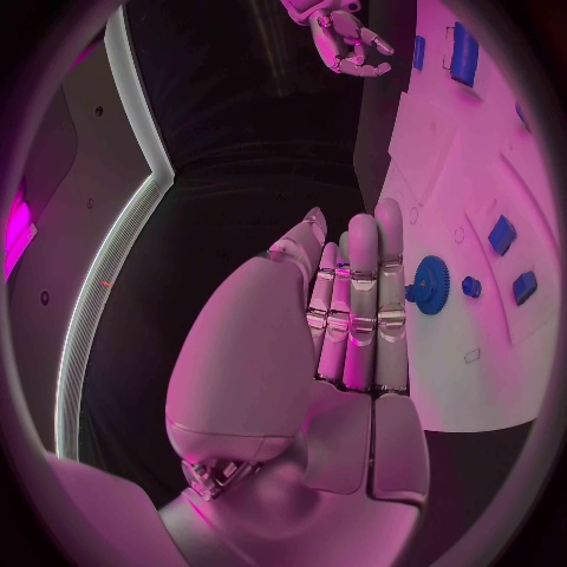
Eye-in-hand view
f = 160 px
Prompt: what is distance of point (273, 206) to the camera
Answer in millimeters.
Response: Maybe 957 millimeters.

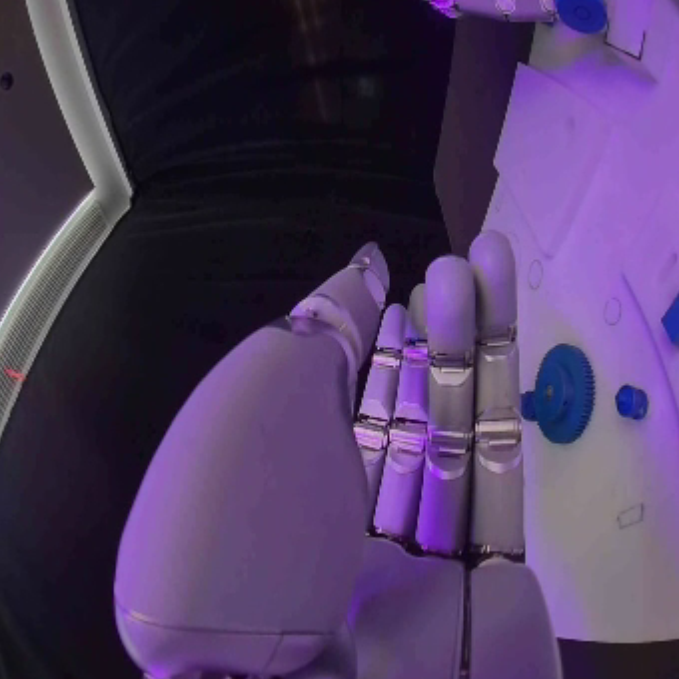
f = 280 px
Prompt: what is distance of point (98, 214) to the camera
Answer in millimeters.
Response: Maybe 1063 millimeters.

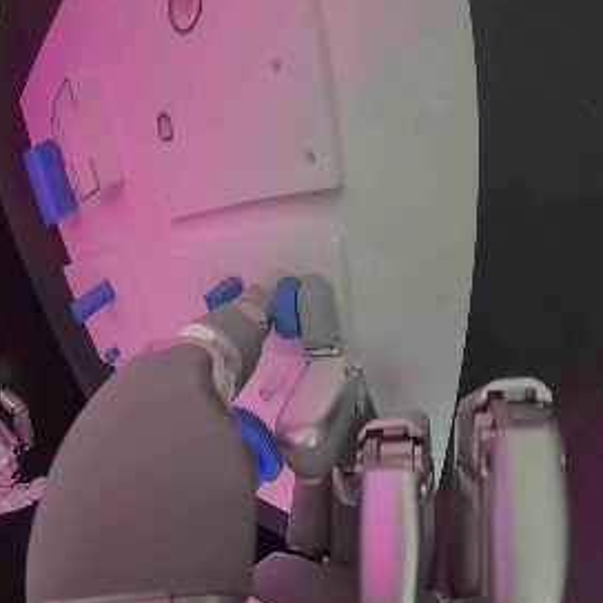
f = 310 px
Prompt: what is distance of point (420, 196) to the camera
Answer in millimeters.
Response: Maybe 106 millimeters.

